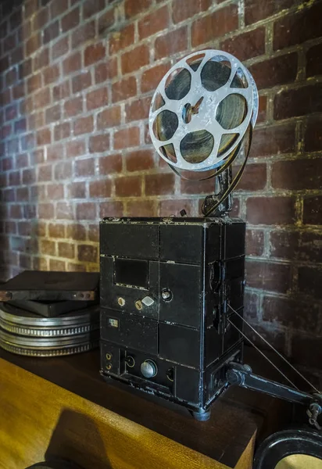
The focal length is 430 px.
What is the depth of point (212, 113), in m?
0.942
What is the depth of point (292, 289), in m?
1.174
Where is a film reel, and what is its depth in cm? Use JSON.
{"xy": [202, 113], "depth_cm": 95.0}
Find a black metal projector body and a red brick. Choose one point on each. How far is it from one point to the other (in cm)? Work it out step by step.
Black metal projector body: at (172, 304), depth: about 91.0 cm
Red brick: at (270, 210), depth: about 120.6 cm
Difference across the image: about 35.8 cm
Depth difference = 120.6 - 91.0 = 29.6 cm
Straight-line distance = sqrt(difference across the image^2 + depth difference^2) = sqrt(35.8^2 + 29.6^2) = 46.5 cm
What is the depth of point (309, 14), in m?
1.115
